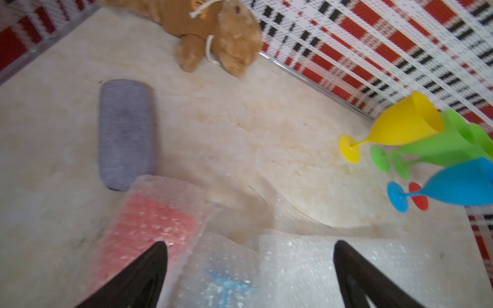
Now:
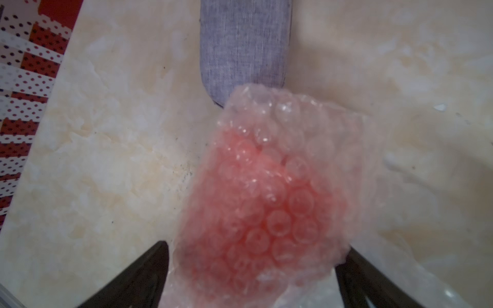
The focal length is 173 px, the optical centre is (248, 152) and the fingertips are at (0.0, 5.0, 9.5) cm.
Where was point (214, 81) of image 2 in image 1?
[110, 176]
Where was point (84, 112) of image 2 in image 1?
out of view
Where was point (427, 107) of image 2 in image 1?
[223, 175]
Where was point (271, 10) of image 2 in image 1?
[143, 141]
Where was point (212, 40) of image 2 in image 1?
[109, 155]
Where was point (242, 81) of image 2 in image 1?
[130, 173]
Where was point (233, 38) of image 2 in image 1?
[122, 154]
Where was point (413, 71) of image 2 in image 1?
[214, 161]
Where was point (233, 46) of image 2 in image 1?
[123, 157]
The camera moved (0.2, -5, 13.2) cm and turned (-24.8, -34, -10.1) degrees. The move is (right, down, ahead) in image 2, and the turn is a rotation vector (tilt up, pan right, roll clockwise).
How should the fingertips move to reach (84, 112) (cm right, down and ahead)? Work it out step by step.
In image 1: out of view, so can't triangulate
Depth ≈ 17.8 cm
Right of the camera ≈ -17.0 cm
Down from the camera ≈ -3.8 cm
Offset = (right, down, depth) - fingertips = (-17.0, -3.8, 17.8) - (0.0, 5.0, 9.5) = (-17.0, -8.8, 8.3) cm
Would closing now pinch that exact spot? no
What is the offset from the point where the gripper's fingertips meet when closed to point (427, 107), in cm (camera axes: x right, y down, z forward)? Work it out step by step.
In image 1: (223, 175)
Lens distortion: small
Without the rotation = (223, 175) rotated by (24.8, 34, 10.1) degrees = (337, 100)
Parallax in x = 337 - 427 = -90 px
Pixels from centre = 337 - 248 = 89 px
Depth = (focal length × move right - pixels from centre × move ahead) / parallax = (173 × 0.2 - 89 × 13.2) / (-90) = (34.6 - 1174.8) / (-90) = -1140.2 / (-90) = 12.7 cm
Right of the camera ≈ 13.1 cm
Down from the camera ≈ -3.1 cm
Offset = (right, down, depth) - fingertips = (13.1, -3.1, 12.7) - (0.0, 5.0, 9.5) = (13.1, -8.1, 3.2) cm
Would closing now pinch that exact spot? no
